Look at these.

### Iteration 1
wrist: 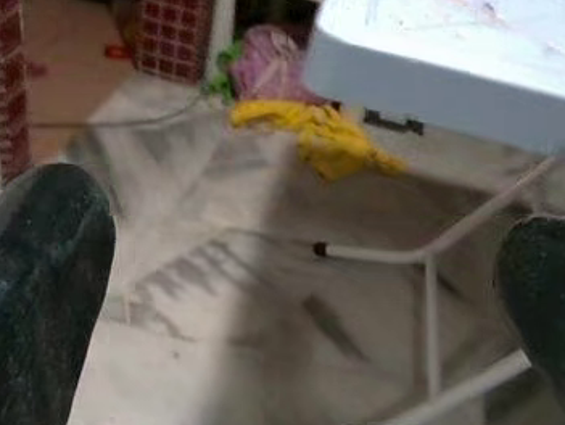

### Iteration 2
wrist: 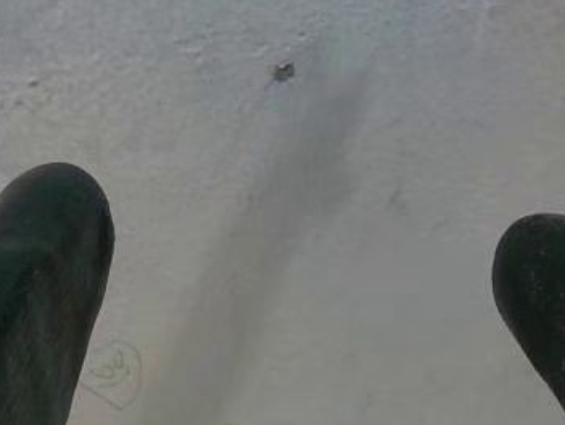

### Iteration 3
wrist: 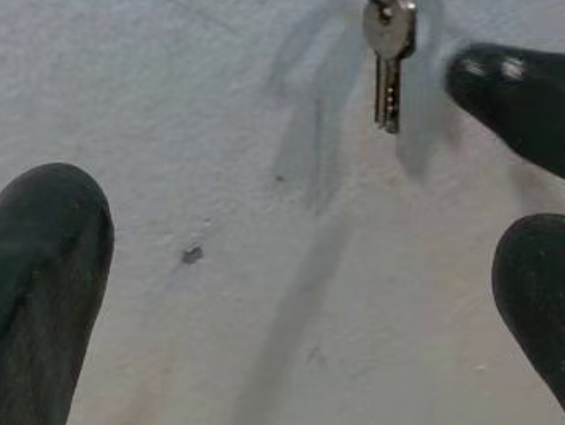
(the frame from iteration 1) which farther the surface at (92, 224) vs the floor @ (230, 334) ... the floor @ (230, 334)
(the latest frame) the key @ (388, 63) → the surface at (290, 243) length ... 8.2 cm
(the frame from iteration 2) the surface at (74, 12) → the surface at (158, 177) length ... 6.5 cm
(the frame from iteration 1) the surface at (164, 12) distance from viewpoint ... 154.8 cm
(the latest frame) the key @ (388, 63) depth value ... 23.6 cm
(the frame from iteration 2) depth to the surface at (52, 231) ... 8.1 cm
